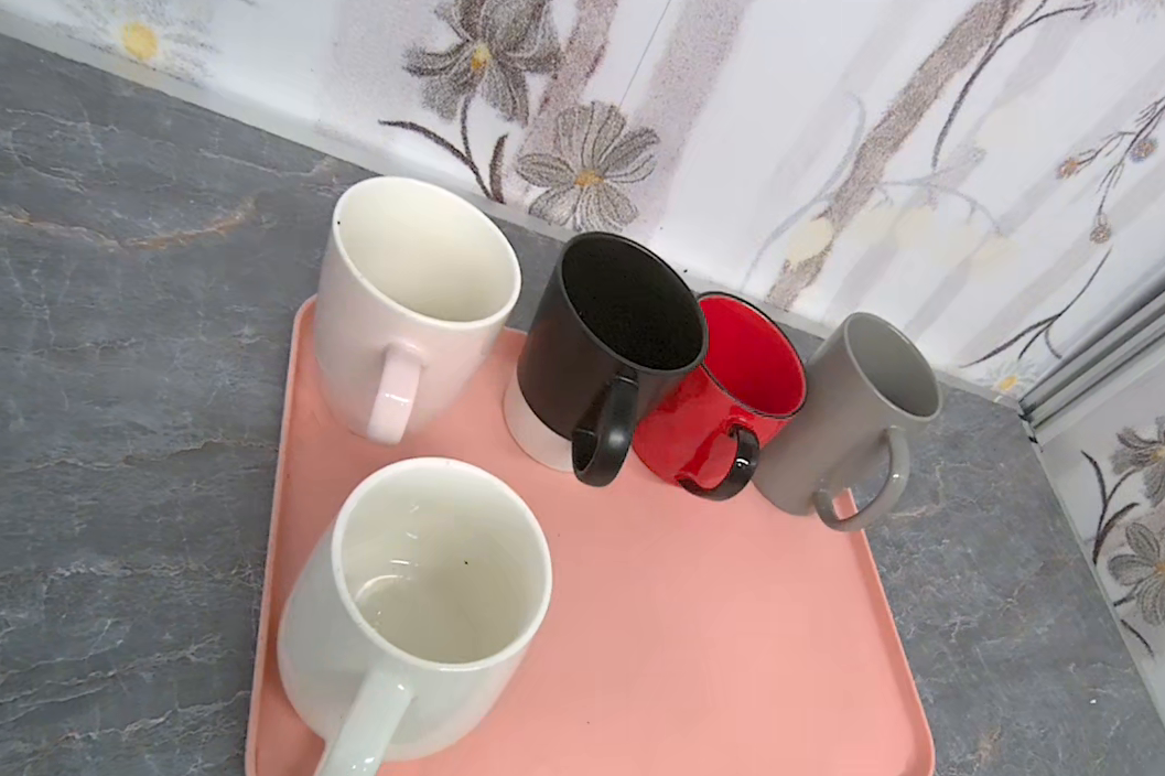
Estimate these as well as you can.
Question: If the robot picked up the handle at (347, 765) and carried it to the pink tray at (714, 687), would that object end up farther from the camera or closer to it than where it started?
Answer: farther

Question: Is the white mug at (421, 269) broader than 20 cm? Reply YES or NO.
Answer: NO.

Question: To put the handle where the black mug at (590, 346) is, should it go right or left in the photo?
Answer: right

Question: what's the camera-frame offset from the white mug at (421, 269) to the red mug at (700, 439) (left/right, up/down, forward/back)? (in cm)
Answer: 13.8 to the right / 7.2 down / 7.8 forward

Question: Looking at the picture, would you say the white mug at (421, 269) is left or right of the pink tray at (714, 687)?
Answer: left

Question: Based on the image, is the black mug at (590, 346) less than 3.2 cm across? Reply YES or NO.
Answer: NO.

Question: compared to the black mug at (590, 346), is the handle closer to or farther from the camera?
Answer: closer

Question: Direction in the image for moving the handle to the black mug at (590, 346)? Answer up or down.
Answer: up

